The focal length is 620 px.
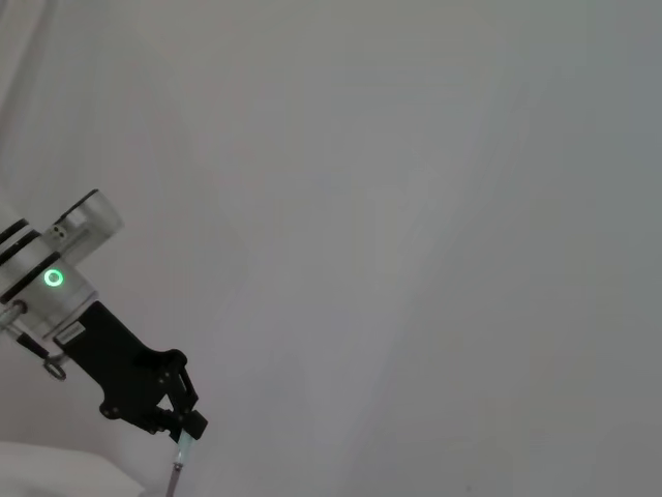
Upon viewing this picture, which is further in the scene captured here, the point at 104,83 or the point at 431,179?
the point at 104,83

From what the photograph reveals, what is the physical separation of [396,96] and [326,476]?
0.376 m

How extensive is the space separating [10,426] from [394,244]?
64.7cm

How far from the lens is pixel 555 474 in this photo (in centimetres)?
47.9

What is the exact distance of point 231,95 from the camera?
0.737m

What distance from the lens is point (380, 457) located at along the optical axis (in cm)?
56.8

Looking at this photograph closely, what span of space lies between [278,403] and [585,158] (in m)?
0.373

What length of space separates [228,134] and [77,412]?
42.2 centimetres

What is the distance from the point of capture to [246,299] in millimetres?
685

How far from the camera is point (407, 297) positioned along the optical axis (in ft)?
1.920

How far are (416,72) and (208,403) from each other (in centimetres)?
41.7

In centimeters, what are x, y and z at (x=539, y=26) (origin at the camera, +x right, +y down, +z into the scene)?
(18.0, -20.0, 56.7)

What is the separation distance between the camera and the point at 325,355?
0.623 metres

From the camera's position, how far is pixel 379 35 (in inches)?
25.69

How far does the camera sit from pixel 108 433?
797 mm

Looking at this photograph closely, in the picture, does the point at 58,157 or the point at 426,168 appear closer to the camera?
the point at 426,168

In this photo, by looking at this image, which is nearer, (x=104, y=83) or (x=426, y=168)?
(x=426, y=168)

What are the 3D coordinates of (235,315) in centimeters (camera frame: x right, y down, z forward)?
(-11.3, 7.2, 69.0)

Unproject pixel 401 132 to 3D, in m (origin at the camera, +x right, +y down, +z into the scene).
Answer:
(0.063, -0.117, 0.620)

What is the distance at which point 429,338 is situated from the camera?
1.857 ft

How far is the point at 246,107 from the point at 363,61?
0.497 feet
